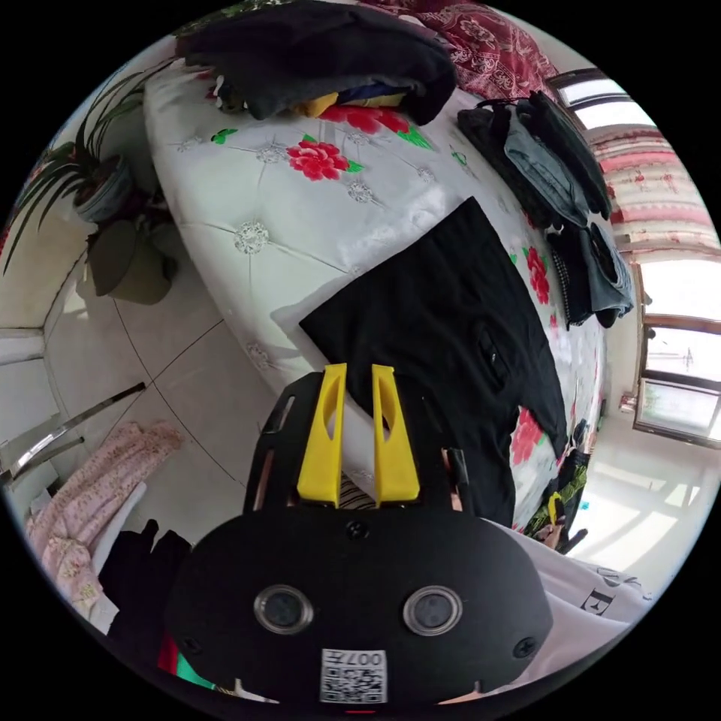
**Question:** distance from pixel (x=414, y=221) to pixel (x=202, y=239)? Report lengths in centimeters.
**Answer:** 28.6 cm.

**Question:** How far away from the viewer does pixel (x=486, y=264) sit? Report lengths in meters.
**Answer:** 0.322 m.

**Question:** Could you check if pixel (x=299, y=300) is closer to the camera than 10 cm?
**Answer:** Nope.

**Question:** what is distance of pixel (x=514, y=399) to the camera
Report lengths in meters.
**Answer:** 0.387 m.

